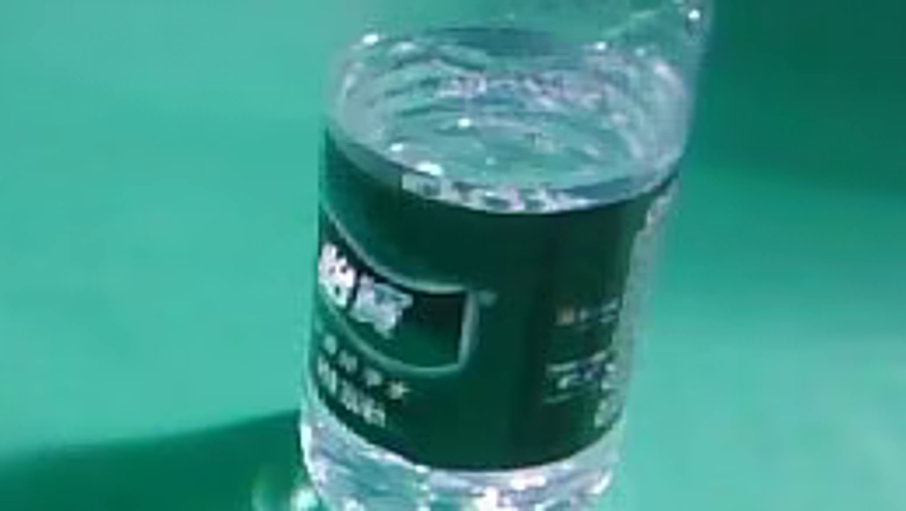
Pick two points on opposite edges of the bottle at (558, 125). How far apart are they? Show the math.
Actual size ≈ 5.5 cm
Edge pixels: (331, 98), (682, 141)
Size in pixels = sqrt((682 - 331)^2 + (141 - 98)^2) = 354 px
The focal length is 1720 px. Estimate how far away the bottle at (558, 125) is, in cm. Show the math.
Depth = focal length * actual size / size in pixels = 1720 * 5.5 / 354 = 26.7 cm
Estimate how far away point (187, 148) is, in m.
0.445
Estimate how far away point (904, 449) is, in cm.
35.9
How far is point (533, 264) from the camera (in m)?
0.267
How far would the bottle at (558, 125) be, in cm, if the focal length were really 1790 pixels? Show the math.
Depth = focal length * actual size / size in pixels = 1790 * 5.5 / 354 = 27.8 cm
